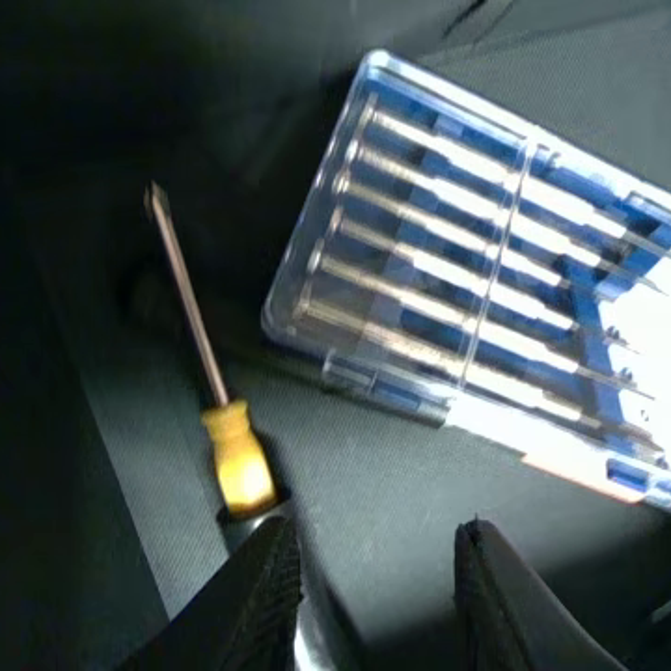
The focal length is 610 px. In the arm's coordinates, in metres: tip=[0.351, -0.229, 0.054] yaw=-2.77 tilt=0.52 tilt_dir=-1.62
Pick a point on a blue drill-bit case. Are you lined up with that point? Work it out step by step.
Blue drill-bit case: at (513, 295)
Going straight down, the gripper lands at: (324, 471)
Error right in the image ≈ 0.042 m
Error up in the image ≈ 0.044 m
Image right, in the arm's axes = (cos(yaw), sin(yaw)) = (cos(-2.77), sin(-2.77)) = (-0.932, -0.363)
Image up, in the arm's axes = (-sin(yaw), cos(yaw)) = (0.363, -0.932)
Move = error right * image right + error up * image up = 0.042 * (-0.932, -0.363) + 0.044 * (0.363, -0.932) = (-0.023, -0.056) m
Goal = tip + move = (0.351, -0.229) + (-0.023, -0.056) = (0.328, -0.285) m
Length of the move = sqrt((-0.023)^2 + (-0.056)^2) = 0.061 m
Lined up (within 0.02 m)? 0.061 >= 0.02, so no
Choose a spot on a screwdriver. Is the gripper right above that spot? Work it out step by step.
Screwdriver: at (243, 472)
Going straight down, the gripper lands at: (324, 471)
Error right in the image ≈ -0.021 m
Error up in the image ≈ 0.004 m
Image right, in the arm's axes = (cos(yaw), sin(yaw)) = (cos(-2.77), sin(-2.77)) = (-0.932, -0.363)
Image up, in the arm's axes = (-sin(yaw), cos(yaw)) = (0.363, -0.932)
Move = error right * image right + error up * image up = -0.021 * (-0.932, -0.363) + 0.004 * (0.363, -0.932) = (0.021, 0.004) m
Goal = tip + move = (0.351, -0.229) + (0.021, 0.004) = (0.372, -0.225) m
Length of the move = sqrt(0.021^2 + 0.004^2) = 0.021 m
Lined up (within 0.02 m)? 0.021 >= 0.02, so no
